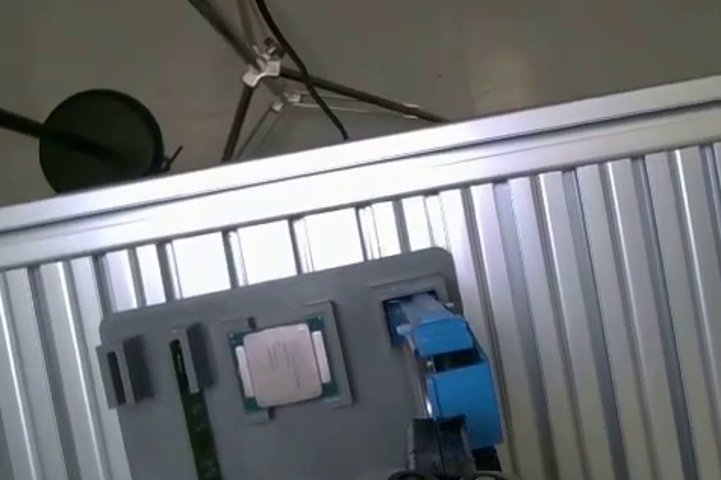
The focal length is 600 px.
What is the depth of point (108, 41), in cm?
114.3
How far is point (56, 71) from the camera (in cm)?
114.2
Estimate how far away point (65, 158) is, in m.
1.024
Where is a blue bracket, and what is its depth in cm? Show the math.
Location: (424, 326)
Edge pixels: (425, 382), (481, 351)
Apparent size = √((481 - 425)² + (382 - 351)²) = 64 px
Physical size ≈ 2.1 cm
Distance from the camera = focal length · physical size / apparent size = 600 · 2.1 / 64 = 19.7 cm
